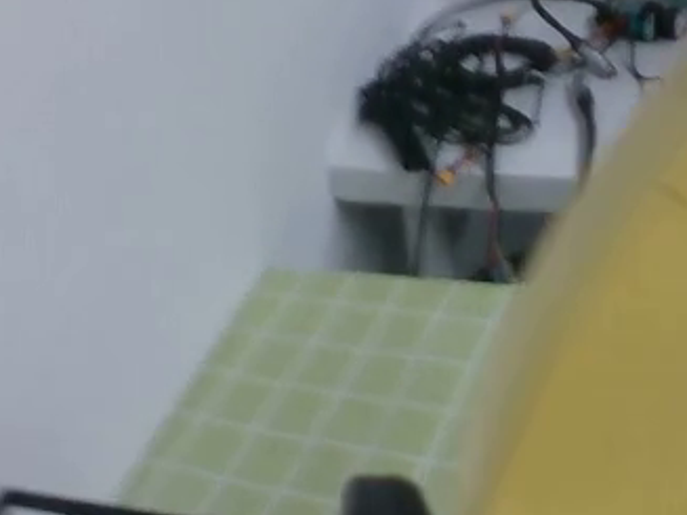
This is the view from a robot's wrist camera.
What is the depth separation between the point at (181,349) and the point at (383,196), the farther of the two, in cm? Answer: 23.4 cm
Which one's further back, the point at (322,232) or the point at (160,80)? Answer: the point at (322,232)
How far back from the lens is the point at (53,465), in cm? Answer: 68.1 cm
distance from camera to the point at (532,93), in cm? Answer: 110.7 cm
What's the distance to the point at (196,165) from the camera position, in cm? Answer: 81.0 cm
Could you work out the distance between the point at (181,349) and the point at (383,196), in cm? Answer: 29.2 cm
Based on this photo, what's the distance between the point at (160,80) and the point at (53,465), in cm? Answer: 23.9 cm
